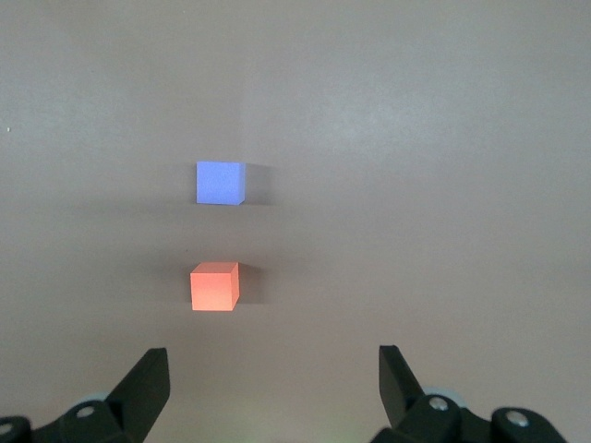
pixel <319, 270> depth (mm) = 593
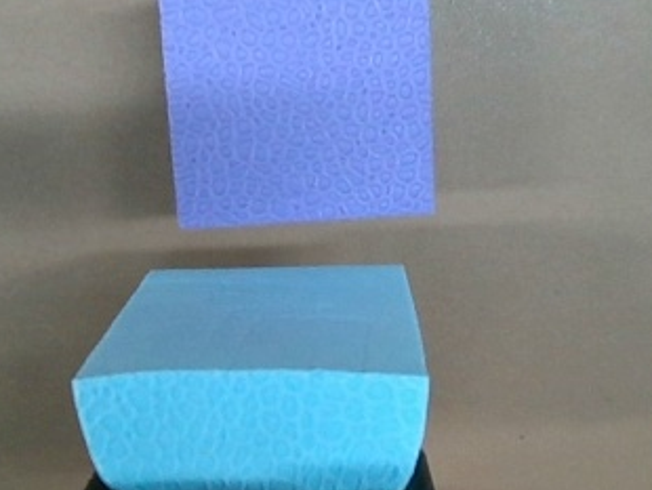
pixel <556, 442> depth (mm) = 272
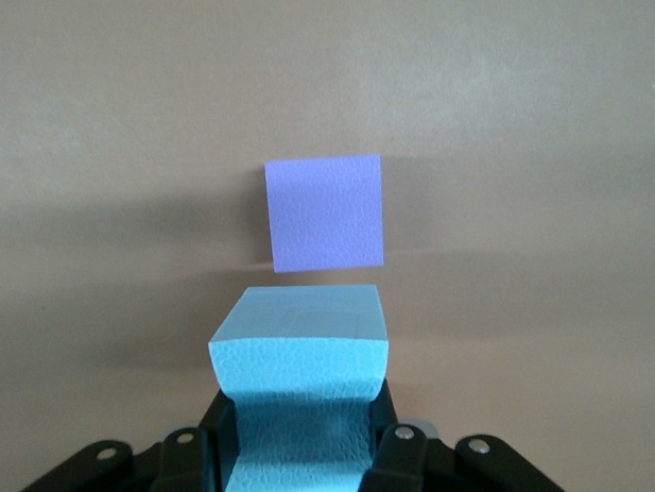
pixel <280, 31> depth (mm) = 246
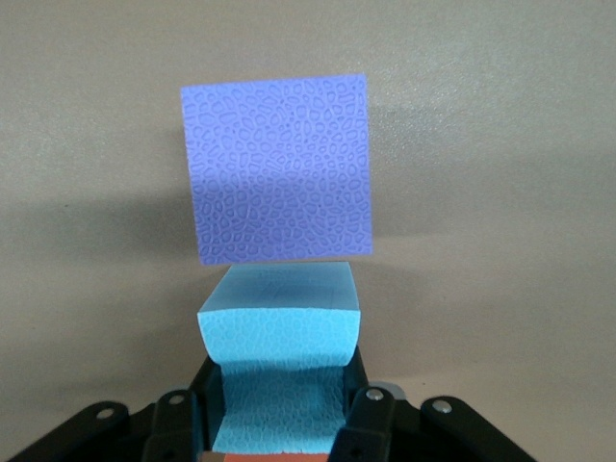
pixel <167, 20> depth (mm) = 164
